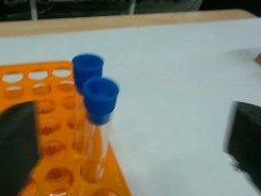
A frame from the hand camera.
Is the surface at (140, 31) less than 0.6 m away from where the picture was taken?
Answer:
yes
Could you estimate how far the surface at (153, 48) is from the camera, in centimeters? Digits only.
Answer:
38.9
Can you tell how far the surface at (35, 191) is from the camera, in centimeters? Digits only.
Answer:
13.2
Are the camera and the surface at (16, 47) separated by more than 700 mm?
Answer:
no
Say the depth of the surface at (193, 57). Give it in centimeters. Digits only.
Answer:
38.8
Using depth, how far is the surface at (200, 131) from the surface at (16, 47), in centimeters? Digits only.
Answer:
27.5
